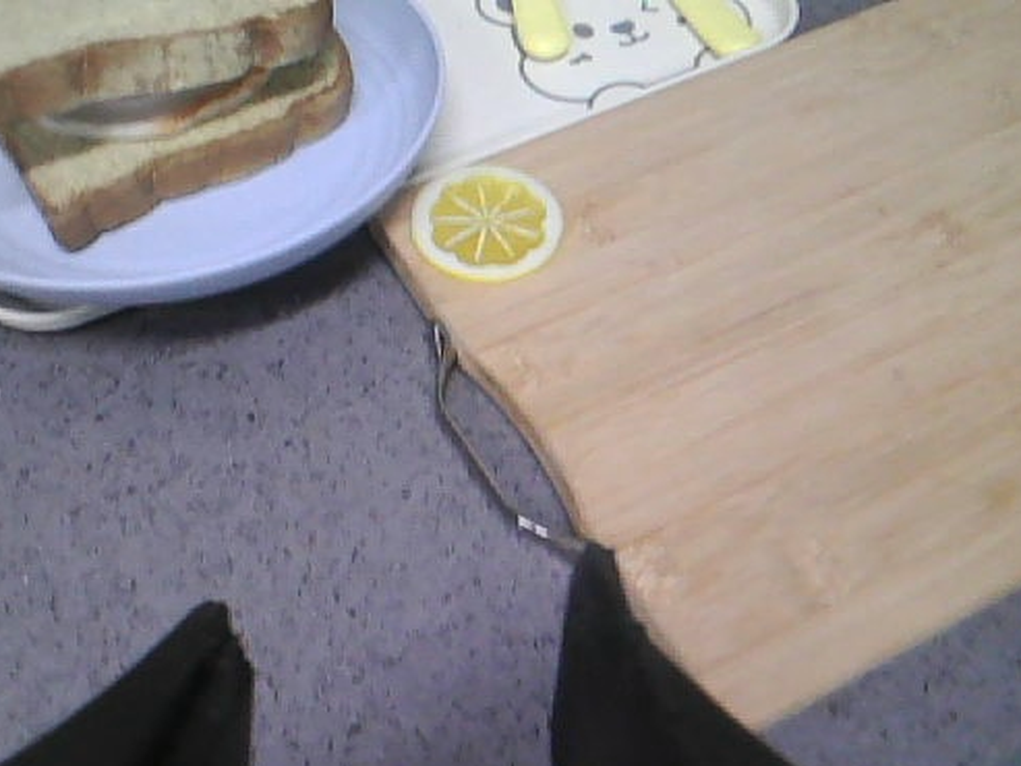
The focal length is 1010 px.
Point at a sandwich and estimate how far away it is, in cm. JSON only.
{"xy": [121, 104], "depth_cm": 37.1}
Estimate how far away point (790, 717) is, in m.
0.307
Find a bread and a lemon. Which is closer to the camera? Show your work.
Bread: at (30, 56), depth: about 34.1 cm
Lemon: at (485, 222), depth: about 38.4 cm
Comparison: 34.1 < 38.4
Closer to the camera: bread
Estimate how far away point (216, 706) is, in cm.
10.6
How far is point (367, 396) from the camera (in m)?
0.367
